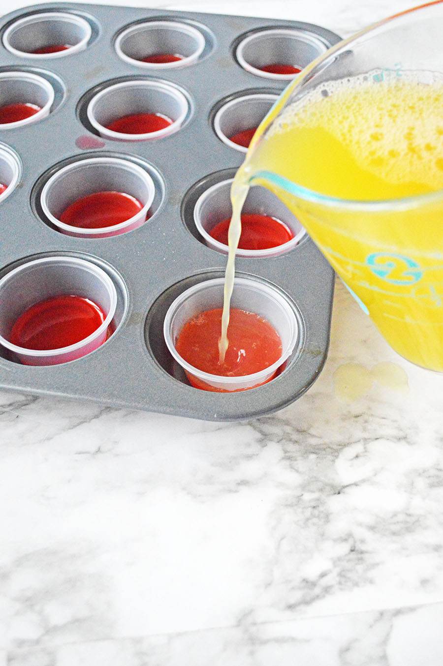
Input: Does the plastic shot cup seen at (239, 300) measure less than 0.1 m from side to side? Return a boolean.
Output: True
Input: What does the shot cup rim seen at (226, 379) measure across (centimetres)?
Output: Just about 6 cm.
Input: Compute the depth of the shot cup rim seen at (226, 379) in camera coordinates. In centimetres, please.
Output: Looks like 41 cm.
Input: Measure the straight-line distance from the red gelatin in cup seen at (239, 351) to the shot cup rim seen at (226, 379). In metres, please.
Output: The distance is about 0.03 m.
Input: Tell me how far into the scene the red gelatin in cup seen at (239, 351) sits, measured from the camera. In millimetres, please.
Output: 439 mm.
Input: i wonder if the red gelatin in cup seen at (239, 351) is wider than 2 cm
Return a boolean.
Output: True
